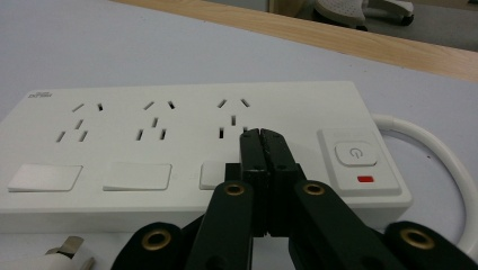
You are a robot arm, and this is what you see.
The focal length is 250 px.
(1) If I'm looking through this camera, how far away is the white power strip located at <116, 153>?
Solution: Roughly 12.3 centimeters.
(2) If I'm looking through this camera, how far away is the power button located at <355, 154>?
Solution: Roughly 11.5 centimeters.
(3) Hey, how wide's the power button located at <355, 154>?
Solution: Roughly 1.8 centimeters.
